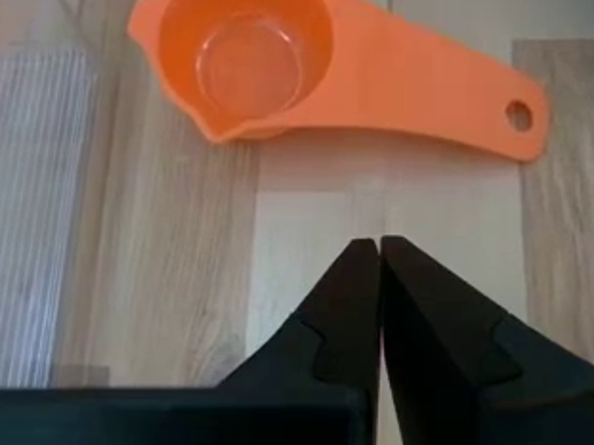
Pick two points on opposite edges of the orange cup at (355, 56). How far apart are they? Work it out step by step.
Physical size ≈ 11.7 cm
Edges: (139, 44), (507, 65)
Size in the image = sqrt((507 - 139)^2 + (65 - 44)^2) = 369 px
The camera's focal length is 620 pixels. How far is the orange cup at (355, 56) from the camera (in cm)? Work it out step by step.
Distance = focal length * physical size / size in the image = 620 * 11.7 / 369 = 19.7 cm
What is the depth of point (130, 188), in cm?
21.4
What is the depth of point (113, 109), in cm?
22.4
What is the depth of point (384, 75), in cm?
18.9
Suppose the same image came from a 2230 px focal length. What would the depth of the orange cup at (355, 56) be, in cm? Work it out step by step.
Distance = focal length * physical size / size in the image = 2230 * 11.7 / 369 = 70.7 cm
